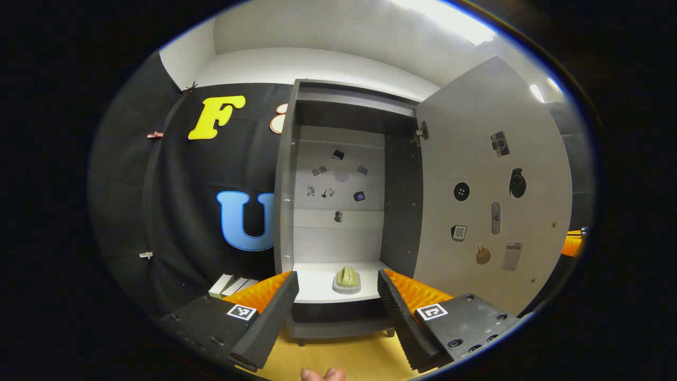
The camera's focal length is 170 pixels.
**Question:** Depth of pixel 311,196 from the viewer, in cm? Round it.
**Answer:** 65 cm

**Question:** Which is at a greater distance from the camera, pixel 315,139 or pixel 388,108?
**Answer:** pixel 315,139

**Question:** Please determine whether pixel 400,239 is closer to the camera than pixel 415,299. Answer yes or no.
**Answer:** no

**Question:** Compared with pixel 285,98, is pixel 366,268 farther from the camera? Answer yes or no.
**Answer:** no

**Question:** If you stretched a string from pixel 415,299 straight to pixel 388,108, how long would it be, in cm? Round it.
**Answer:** 51 cm

